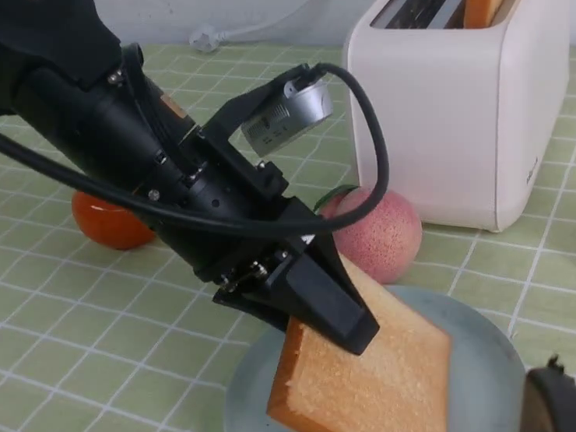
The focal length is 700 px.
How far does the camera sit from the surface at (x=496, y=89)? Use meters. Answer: 0.459 m
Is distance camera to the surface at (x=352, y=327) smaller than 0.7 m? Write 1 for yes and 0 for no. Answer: 1
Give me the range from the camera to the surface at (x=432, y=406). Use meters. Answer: 0.403 m
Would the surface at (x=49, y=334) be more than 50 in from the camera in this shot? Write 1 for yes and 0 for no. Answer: 0
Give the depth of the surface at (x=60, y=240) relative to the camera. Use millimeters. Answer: 666 mm
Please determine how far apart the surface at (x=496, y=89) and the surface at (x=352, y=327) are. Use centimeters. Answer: 19.3 cm
